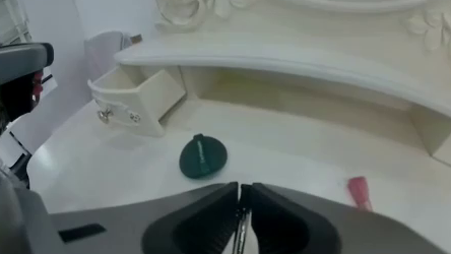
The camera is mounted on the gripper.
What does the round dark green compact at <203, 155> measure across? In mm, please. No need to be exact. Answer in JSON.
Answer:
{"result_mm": 53}
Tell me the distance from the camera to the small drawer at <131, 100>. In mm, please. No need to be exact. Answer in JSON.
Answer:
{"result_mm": 157}
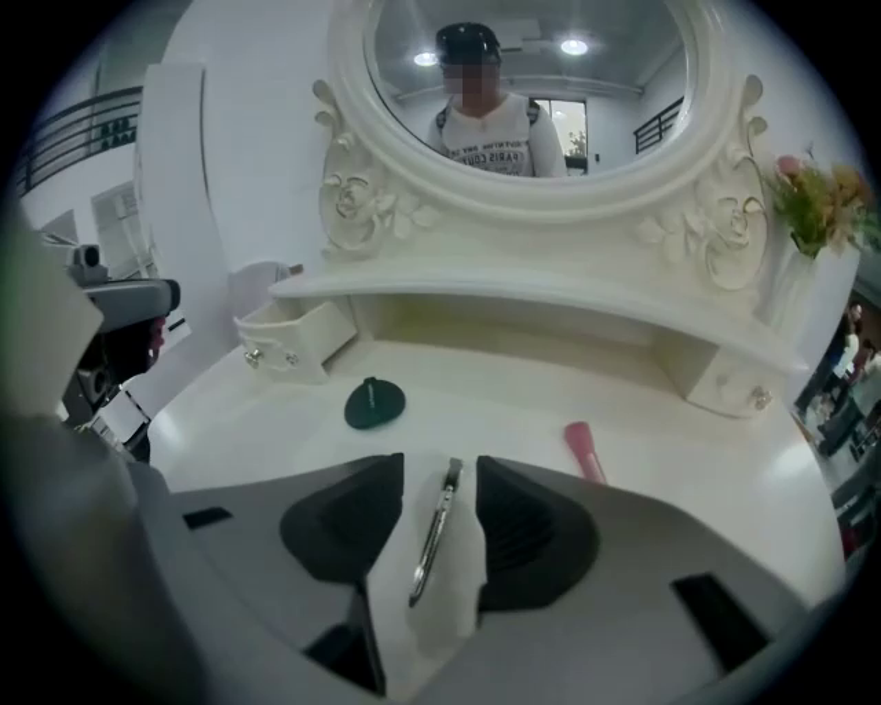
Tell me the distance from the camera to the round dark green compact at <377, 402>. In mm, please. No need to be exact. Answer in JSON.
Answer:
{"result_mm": 168}
